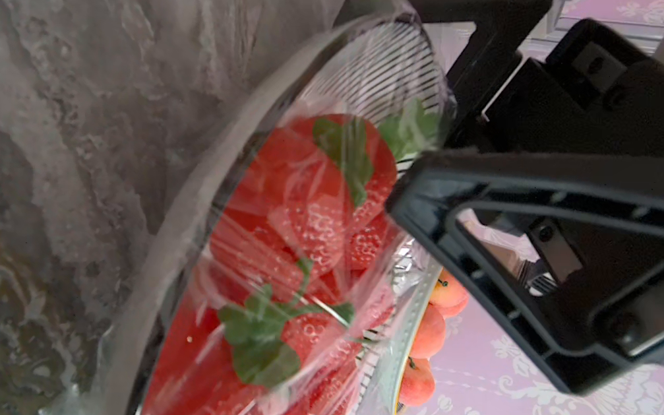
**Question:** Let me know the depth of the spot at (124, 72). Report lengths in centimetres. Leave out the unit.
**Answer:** 9.6

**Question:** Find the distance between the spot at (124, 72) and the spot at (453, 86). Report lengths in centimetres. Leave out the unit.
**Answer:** 14.6

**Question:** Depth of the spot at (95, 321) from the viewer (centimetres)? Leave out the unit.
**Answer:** 10.7

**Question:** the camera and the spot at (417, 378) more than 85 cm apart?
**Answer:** no

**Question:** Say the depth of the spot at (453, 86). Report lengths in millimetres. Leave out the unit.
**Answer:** 206

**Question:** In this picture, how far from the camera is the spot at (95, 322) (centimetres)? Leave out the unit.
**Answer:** 10.7

